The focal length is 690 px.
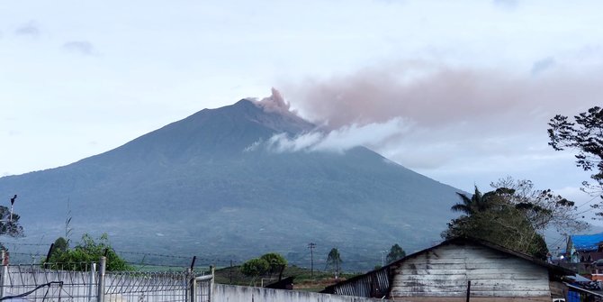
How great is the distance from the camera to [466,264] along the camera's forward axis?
25094 millimetres

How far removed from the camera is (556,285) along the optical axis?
80.8ft

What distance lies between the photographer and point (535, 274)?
2442 cm

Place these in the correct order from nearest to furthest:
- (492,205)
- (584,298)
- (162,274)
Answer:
(162,274) < (584,298) < (492,205)

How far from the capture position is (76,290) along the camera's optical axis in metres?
16.9

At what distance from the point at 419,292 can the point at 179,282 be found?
1317cm

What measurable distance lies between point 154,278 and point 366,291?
45.7ft

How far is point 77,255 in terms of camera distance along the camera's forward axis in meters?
31.2

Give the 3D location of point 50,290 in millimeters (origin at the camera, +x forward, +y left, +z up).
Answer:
(17516, 6327, -3521)

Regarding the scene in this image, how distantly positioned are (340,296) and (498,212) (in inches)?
1821

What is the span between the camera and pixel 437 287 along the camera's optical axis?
991 inches

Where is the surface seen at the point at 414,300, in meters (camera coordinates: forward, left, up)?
(25.16, -4.10, -5.42)

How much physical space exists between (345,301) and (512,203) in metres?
47.9

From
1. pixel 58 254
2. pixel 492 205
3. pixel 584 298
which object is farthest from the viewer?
pixel 492 205

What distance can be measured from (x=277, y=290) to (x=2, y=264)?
25.5 feet

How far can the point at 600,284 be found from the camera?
193 feet

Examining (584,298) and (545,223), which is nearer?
(584,298)

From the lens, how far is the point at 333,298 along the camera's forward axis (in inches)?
754

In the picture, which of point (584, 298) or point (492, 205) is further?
point (492, 205)

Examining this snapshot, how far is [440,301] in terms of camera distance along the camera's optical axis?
25.0 m

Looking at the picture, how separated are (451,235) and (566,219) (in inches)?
509

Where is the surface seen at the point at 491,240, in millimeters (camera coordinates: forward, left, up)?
(58250, -15980, -7480)

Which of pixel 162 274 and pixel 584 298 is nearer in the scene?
pixel 162 274
